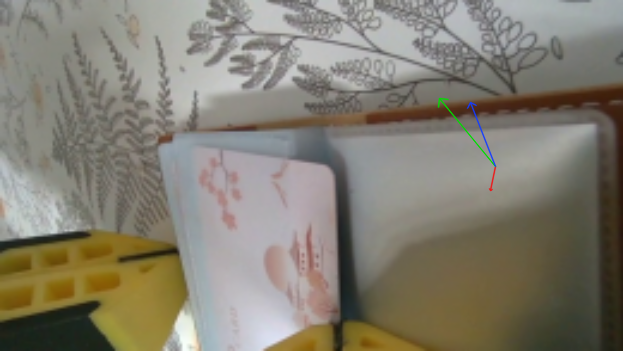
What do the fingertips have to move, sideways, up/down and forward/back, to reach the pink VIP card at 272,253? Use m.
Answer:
Left by 0.016 m / up by 0.015 m / forward by 0.016 m.
